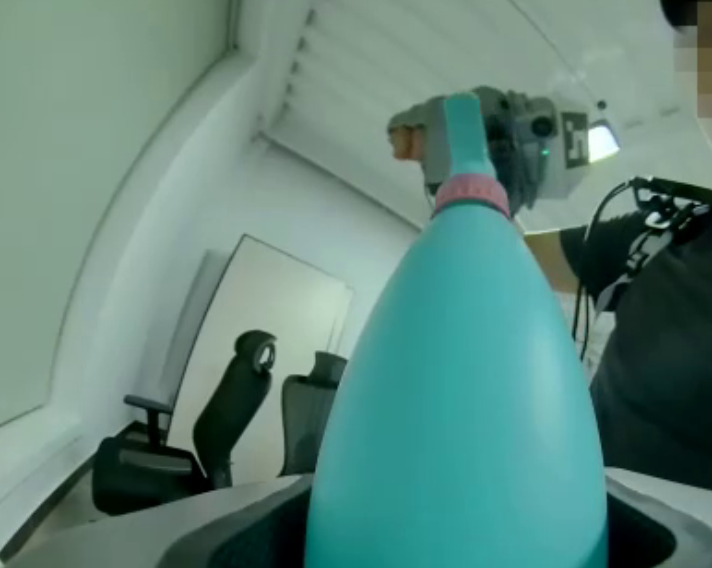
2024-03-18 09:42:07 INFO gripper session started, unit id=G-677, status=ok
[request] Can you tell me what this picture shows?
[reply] A teal spray bottle with a pink collar stands close to the camera, with a person's gloved hand near its top and office chairs in the background.
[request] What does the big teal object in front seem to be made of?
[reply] It seems to be made of smooth plastic.
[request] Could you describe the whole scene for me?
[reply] A large teal spray bottle fills the foreground, while a person in dark clothing reaches toward its top with a hand in grey gear that carries a small device. Behind it are black office chairs and a large pale panel leaning or standing near a white wall. The room has a pale ceiling with a bright light.
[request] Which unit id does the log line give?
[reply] G-677
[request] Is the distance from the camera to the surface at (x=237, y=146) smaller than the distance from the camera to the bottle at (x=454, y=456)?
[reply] nope
